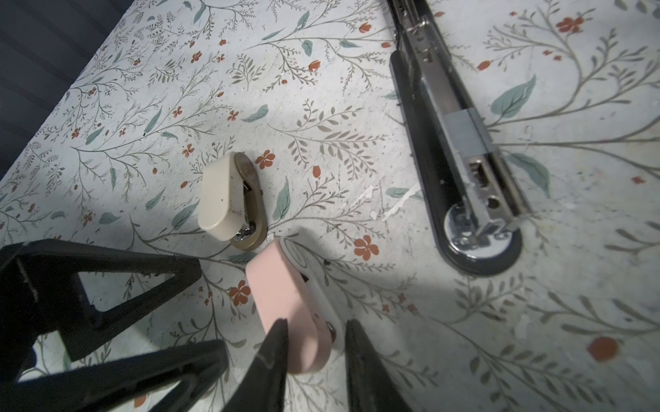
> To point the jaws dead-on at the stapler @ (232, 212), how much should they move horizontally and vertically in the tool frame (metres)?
left 0.048m and up 0.021m
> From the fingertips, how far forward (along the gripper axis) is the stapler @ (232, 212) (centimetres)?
5.6cm
